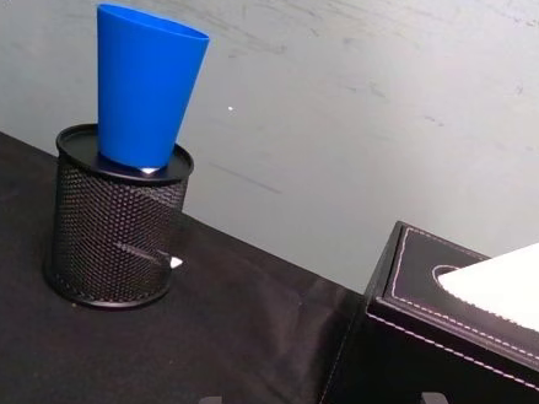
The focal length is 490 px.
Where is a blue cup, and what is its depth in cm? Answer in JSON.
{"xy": [152, 54], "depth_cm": 25.4}
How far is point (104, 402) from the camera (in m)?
0.257
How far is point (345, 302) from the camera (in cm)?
41.6
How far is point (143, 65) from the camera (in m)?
0.257
